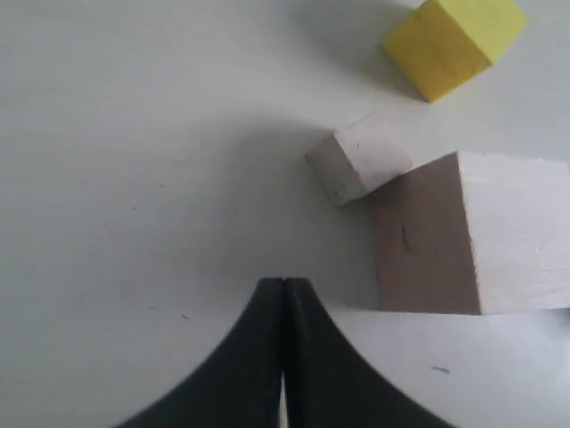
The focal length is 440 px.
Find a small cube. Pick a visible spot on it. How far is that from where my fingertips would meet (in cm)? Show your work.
Where the fingertips would meet: pixel (289, 311), depth ≈ 12.0 cm
Small cube: pixel (354, 160), depth ≈ 24.6 cm
Ahead = object depth - fingertip depth = 24.6 - 12.0 = 12.6 cm
Right of the fingertips ≈ 3.9 cm
Down from the fingertips ≈ -5.0 cm
Straight-line distance = sqrt(ahead^2 + right^2 + down^2) = sqrt(12.6^2 + 3.9^2 + (-5.0)^2) = 14.1 cm
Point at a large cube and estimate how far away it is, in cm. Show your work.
Location: (472, 226)
Edges: (471, 153), (471, 313)
Size in pixels = 313 - 153 = 160 px
Actual size ≈ 7.8 cm
Distance = focal length * actual size / size in pixels = 440 * 7.8 / 160 = 21.4 cm
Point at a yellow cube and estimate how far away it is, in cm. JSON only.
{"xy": [451, 39], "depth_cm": 28.2}
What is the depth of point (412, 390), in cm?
26.6
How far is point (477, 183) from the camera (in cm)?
21.8
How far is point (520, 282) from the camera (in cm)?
21.0
